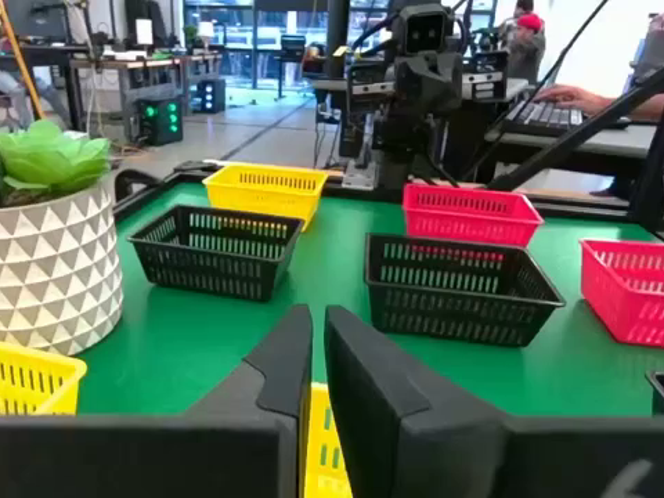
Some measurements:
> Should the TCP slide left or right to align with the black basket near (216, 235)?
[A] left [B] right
[A] left
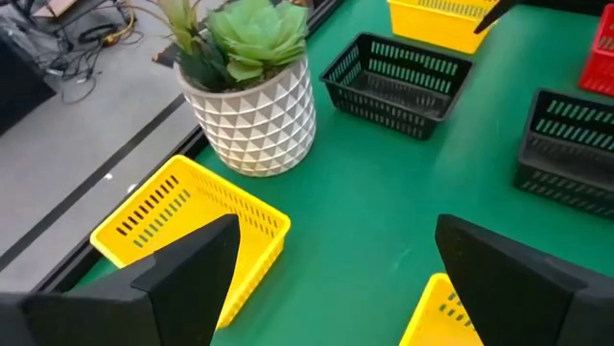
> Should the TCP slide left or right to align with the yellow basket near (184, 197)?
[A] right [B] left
[B] left
